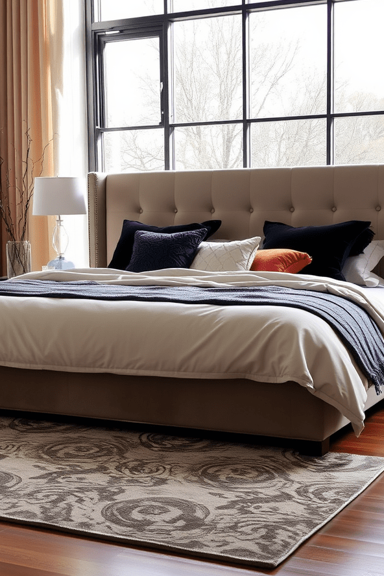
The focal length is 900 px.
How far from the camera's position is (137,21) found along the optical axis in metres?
6.06

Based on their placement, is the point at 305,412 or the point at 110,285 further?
the point at 110,285

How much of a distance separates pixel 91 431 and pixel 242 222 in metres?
1.98

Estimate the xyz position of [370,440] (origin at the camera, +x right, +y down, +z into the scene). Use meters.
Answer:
(0.69, 0.59, 3.56)

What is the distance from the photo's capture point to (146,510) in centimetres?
268

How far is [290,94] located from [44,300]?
2.55m

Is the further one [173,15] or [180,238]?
[173,15]

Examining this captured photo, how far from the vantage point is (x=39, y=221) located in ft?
20.3

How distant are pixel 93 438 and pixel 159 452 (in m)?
0.34

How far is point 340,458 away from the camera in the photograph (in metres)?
3.25

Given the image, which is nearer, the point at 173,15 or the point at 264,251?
the point at 264,251

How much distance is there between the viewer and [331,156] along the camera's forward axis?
5.52m

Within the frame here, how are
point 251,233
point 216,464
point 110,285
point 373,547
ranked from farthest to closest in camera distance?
point 251,233 > point 110,285 > point 216,464 > point 373,547

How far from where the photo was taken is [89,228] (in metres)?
5.65

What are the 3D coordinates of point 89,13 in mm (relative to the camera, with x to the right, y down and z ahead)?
(-718, -1919, 6229)

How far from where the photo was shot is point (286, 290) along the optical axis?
3.92 metres

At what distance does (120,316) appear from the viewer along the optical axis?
11.6 ft

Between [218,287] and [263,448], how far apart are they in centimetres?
92

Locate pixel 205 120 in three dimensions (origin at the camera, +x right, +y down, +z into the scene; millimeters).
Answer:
(92, -1097, 5904)

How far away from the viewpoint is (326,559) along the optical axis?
235 centimetres

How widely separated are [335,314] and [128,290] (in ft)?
3.18

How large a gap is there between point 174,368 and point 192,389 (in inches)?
4.4

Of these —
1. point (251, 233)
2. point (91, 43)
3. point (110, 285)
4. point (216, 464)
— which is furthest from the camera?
point (91, 43)
